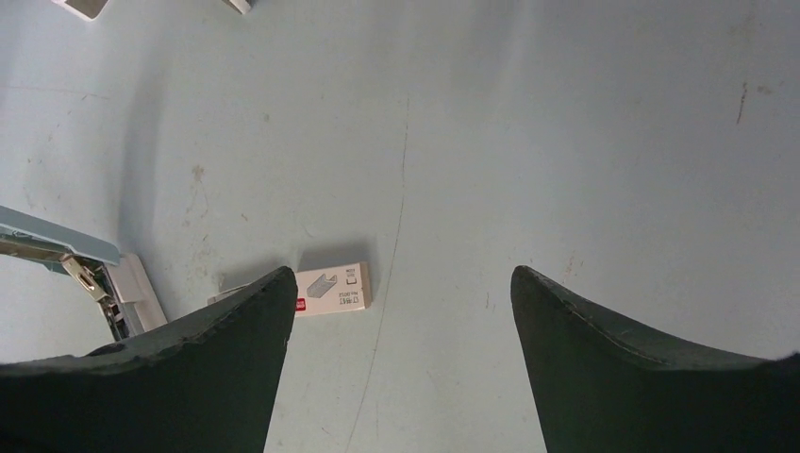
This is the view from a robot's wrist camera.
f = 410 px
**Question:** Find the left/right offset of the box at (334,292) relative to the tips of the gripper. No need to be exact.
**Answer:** 2in left

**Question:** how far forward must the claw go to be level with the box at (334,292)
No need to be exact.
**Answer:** 2in

